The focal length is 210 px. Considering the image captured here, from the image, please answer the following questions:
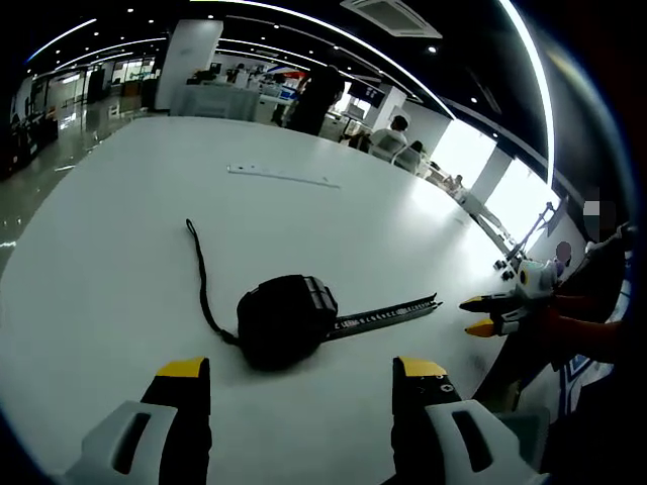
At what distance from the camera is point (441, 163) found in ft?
15.627

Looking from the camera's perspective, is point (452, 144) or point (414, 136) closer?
point (452, 144)

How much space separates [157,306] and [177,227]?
0.416 ft

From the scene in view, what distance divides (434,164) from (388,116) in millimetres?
1746

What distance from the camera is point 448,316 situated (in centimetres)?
33.2

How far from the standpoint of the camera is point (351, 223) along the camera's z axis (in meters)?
0.424

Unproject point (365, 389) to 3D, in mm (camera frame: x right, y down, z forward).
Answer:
(59, 147, 198)

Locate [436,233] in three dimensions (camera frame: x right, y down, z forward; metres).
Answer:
(0.389, -0.070, 0.587)

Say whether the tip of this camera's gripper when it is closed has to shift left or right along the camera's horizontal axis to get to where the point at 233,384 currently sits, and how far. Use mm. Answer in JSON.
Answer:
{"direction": "left", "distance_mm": 76}

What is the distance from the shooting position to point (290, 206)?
39.0 centimetres

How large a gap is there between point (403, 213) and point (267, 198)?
1.331 ft

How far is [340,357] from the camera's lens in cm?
21.9

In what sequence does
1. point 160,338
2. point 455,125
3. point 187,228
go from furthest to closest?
point 455,125
point 187,228
point 160,338

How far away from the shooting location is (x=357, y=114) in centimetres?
356.3

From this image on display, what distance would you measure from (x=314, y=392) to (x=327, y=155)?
29.06 inches

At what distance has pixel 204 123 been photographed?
617 millimetres

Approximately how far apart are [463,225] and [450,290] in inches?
25.87

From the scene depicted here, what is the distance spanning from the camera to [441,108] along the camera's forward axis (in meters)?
4.237

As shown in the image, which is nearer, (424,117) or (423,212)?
(423,212)

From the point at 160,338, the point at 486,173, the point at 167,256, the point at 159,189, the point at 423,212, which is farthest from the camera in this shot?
the point at 486,173

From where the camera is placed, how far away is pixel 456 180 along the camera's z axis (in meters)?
4.092

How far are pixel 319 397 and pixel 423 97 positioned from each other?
7.156m

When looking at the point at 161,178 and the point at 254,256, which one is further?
the point at 161,178

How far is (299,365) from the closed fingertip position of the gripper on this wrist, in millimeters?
99

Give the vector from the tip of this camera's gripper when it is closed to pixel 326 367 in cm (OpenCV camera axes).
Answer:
(1.1, 5.9, 9.0)

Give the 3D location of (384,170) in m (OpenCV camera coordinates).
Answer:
(0.333, -0.394, 0.885)

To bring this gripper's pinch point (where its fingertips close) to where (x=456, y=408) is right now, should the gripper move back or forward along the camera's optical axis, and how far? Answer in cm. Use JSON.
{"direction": "back", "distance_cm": 6.6}
